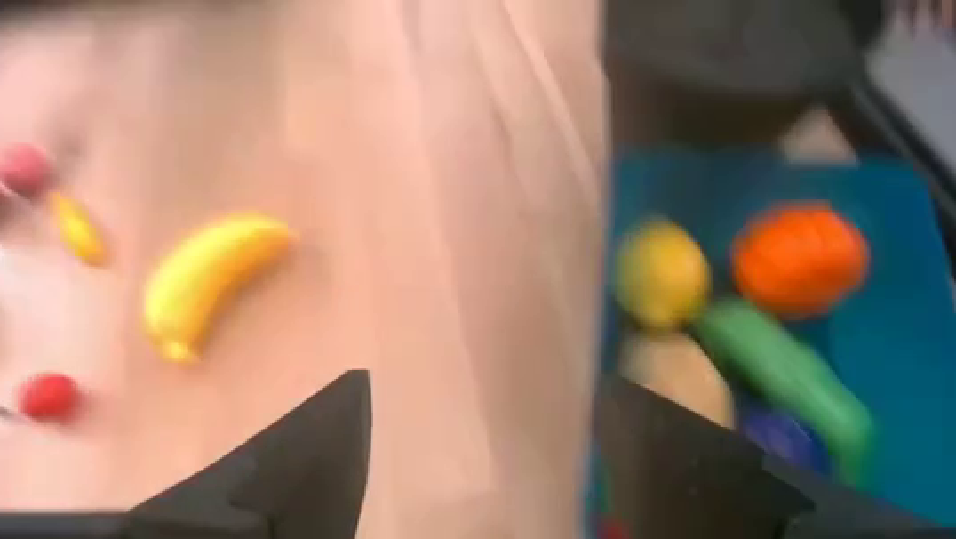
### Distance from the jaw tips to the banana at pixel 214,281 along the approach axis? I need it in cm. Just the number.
19.8

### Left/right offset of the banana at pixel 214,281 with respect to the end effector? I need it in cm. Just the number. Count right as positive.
-12.5

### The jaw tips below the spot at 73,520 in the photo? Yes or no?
no

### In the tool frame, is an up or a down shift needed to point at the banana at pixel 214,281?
down

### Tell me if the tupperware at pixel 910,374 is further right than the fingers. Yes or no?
yes

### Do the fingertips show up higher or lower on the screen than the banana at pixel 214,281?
lower

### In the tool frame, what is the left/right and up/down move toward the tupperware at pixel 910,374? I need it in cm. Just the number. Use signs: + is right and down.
[17.9, 4.4]

